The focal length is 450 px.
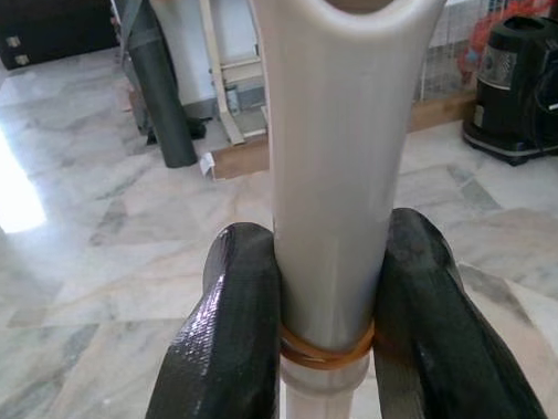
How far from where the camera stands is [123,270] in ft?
3.981

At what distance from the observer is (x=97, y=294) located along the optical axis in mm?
1151

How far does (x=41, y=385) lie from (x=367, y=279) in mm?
1077

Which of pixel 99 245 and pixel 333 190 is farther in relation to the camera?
pixel 99 245

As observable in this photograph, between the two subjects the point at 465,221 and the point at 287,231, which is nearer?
the point at 287,231

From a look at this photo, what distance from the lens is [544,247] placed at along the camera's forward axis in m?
1.079

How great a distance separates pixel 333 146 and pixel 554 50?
56.93 inches

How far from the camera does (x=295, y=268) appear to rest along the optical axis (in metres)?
0.078

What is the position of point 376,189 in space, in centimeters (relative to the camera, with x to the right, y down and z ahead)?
(1.5, -0.3, 6.8)

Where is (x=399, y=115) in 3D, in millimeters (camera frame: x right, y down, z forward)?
(17, -13, 64)

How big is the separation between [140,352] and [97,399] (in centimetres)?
12.4

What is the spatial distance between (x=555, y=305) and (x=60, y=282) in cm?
120.3

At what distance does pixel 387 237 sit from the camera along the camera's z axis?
0.257 feet

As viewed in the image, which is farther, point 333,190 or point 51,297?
point 51,297

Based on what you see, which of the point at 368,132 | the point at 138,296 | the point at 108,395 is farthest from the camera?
the point at 138,296

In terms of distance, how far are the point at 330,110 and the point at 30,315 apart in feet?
4.138

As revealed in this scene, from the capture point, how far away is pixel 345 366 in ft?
0.301

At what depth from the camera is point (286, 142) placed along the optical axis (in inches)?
2.59

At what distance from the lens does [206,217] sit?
135.3cm

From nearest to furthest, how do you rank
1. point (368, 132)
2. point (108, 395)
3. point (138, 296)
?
point (368, 132) → point (108, 395) → point (138, 296)

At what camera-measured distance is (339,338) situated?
8.6 centimetres

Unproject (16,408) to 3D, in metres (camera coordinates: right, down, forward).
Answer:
(-0.534, 0.405, 0.919)
